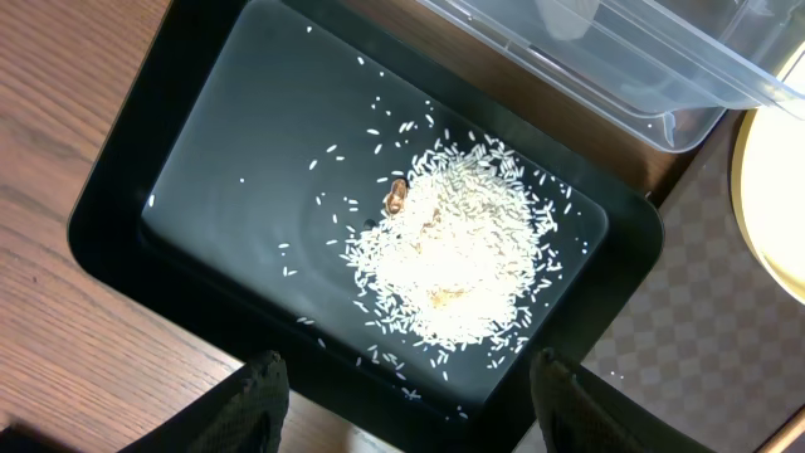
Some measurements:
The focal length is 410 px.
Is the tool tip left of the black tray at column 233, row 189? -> no
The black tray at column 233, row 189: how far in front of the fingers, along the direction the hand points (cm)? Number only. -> 15.9
